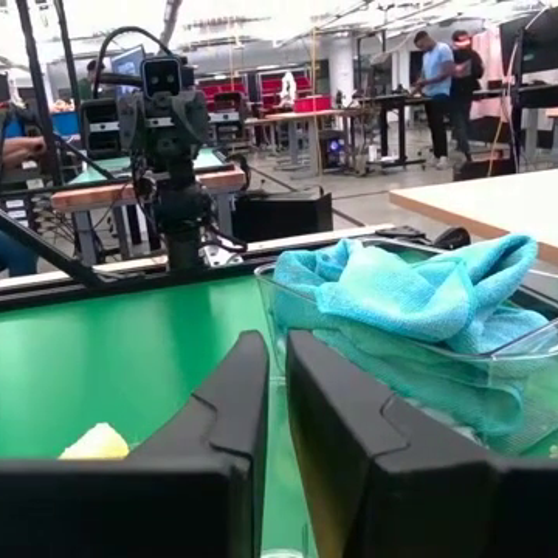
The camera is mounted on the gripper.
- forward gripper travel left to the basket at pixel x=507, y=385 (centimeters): 17.4
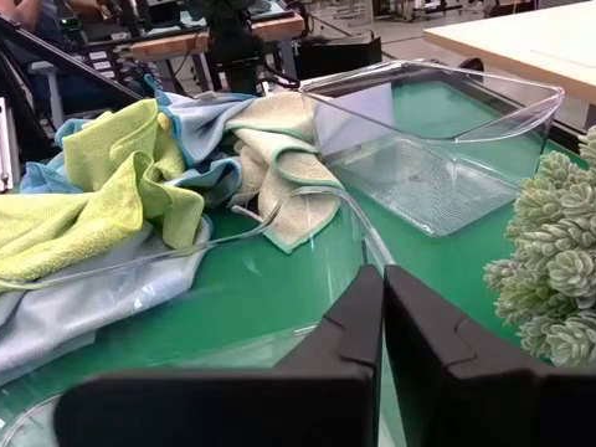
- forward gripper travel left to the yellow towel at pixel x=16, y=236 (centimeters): 21.1
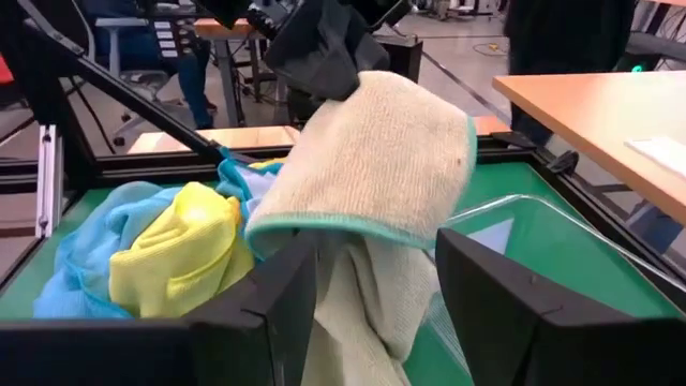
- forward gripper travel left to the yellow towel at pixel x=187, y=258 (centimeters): 16.1
